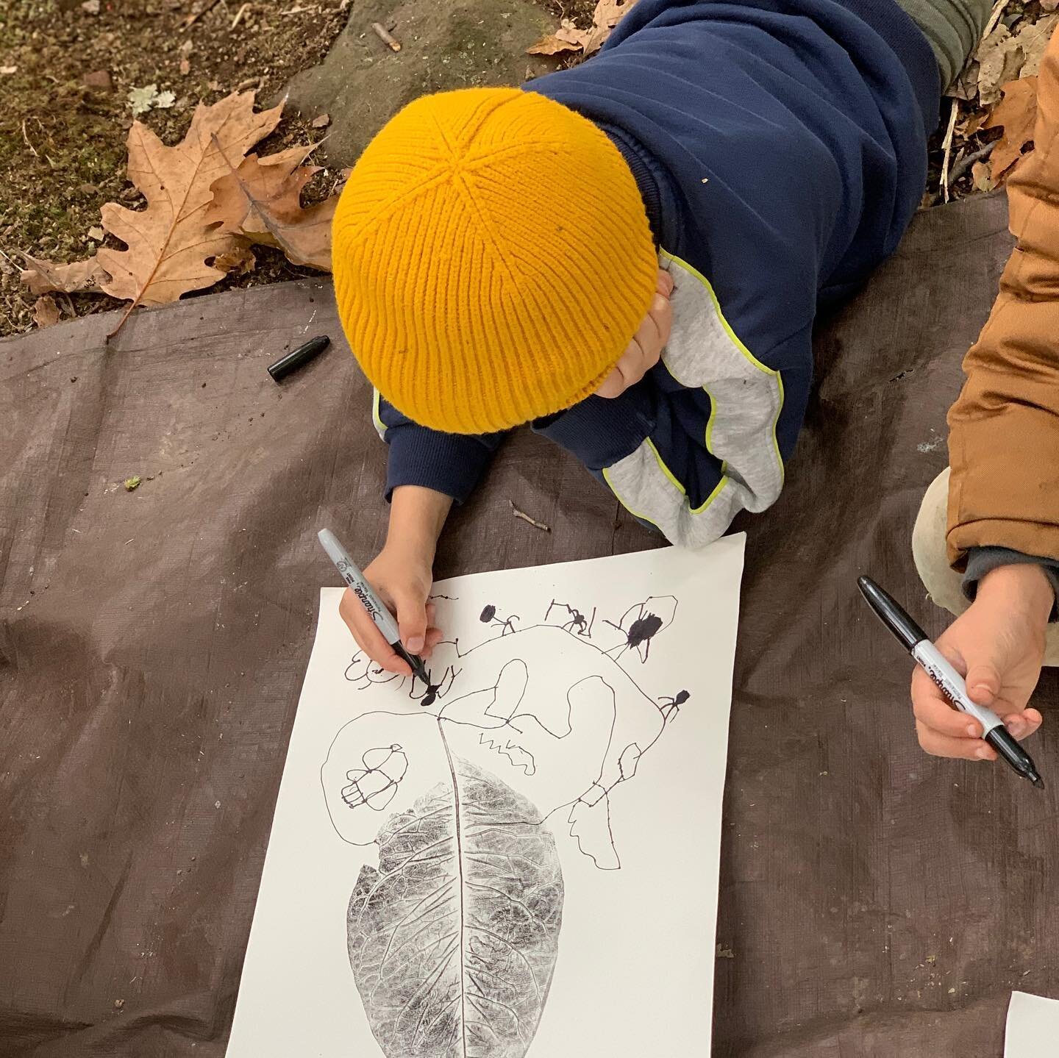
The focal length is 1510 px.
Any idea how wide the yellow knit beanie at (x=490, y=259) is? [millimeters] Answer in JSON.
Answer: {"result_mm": 172}
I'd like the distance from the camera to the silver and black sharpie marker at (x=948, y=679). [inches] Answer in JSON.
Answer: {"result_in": 31.2}
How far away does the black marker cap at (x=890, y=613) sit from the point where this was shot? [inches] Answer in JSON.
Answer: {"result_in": 32.9}
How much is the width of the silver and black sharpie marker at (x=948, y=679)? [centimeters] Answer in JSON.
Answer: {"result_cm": 1.3}
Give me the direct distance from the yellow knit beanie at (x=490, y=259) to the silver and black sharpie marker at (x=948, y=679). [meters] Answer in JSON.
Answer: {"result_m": 0.324}
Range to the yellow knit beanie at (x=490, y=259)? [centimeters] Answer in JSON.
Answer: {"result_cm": 73.1}
